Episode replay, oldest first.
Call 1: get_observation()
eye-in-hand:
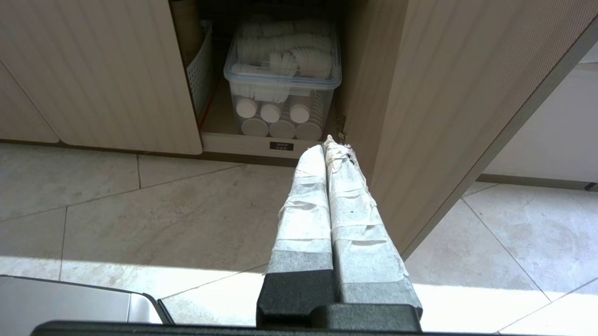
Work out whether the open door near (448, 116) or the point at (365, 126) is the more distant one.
the point at (365, 126)
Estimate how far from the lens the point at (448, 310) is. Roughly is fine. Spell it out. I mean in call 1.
seven hundred twenty-eight millimetres
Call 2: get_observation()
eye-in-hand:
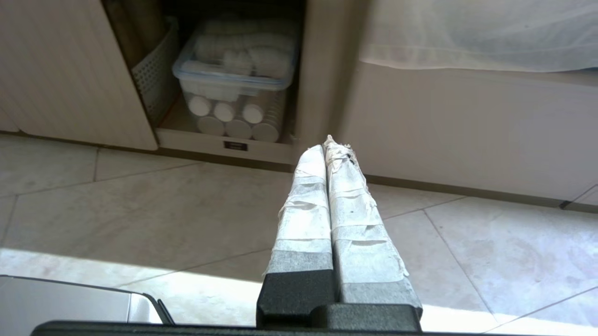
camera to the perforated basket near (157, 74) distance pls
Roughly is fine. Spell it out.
eight hundred ninety millimetres
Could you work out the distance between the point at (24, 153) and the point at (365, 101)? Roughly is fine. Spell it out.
one thousand forty-one millimetres
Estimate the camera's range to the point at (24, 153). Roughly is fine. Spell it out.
nine hundred twenty-four millimetres
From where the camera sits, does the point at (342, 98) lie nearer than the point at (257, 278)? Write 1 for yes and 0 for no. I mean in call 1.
0
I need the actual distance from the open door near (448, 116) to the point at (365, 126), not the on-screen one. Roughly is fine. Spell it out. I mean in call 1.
two hundred ninety-two millimetres
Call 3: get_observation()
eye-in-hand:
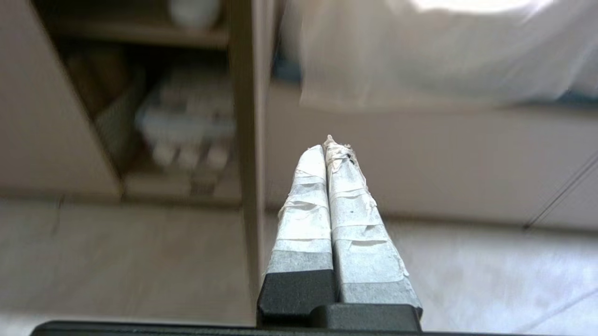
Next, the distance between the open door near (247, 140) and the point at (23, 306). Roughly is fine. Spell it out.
eight hundred fifty-eight millimetres
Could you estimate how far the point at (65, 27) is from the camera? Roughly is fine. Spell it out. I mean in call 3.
six hundred sixty-four millimetres
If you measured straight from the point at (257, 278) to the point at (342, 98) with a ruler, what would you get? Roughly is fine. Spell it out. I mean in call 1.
five hundred forty-one millimetres
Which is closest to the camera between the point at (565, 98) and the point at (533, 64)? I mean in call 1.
the point at (533, 64)
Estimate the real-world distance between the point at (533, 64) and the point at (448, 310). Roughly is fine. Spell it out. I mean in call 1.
six hundred seventy-six millimetres
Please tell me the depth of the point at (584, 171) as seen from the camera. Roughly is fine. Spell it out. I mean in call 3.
eight hundred sixteen millimetres
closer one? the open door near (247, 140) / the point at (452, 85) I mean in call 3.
the open door near (247, 140)
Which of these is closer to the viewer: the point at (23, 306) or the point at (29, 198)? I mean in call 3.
the point at (23, 306)
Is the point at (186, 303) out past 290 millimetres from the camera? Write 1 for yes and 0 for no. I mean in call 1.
1
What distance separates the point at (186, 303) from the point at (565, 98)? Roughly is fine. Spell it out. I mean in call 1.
one thousand forty millimetres
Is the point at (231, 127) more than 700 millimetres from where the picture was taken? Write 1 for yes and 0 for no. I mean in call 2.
1
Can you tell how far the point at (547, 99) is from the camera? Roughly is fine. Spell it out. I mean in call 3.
seven hundred nine millimetres
